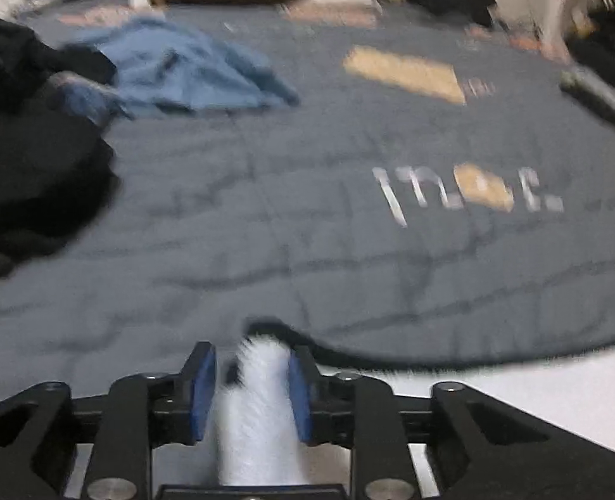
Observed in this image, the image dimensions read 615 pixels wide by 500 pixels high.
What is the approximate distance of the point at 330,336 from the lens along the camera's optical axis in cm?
24.5

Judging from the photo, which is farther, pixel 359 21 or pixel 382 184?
pixel 359 21

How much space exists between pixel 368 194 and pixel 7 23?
13.02 inches

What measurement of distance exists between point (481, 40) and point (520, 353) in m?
1.122

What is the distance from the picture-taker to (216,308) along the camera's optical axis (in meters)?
0.249

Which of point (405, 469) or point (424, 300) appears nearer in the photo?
point (405, 469)

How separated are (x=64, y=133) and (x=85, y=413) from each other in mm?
270

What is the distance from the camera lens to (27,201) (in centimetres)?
25.0

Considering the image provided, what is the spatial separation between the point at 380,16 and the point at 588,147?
2.742 feet

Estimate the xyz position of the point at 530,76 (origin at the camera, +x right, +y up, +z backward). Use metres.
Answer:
(0.471, 0.351, -0.860)

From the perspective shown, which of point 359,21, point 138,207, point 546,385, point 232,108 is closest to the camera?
point 546,385

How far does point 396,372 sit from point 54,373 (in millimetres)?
166

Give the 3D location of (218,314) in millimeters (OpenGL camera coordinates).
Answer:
(-47, -34, -247)

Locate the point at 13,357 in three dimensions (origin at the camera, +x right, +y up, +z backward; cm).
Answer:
(-14.3, -5.4, -19.7)

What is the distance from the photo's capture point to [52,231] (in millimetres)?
272

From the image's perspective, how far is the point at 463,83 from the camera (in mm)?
721

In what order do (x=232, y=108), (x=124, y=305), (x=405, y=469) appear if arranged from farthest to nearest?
(x=232, y=108), (x=124, y=305), (x=405, y=469)

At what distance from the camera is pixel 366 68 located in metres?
0.707

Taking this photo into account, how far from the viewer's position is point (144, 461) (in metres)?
0.066

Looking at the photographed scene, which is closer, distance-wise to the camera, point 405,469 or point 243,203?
point 405,469

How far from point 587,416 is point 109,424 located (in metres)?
0.206

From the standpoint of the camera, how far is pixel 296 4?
1.170 m

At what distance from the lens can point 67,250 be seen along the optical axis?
0.887 ft
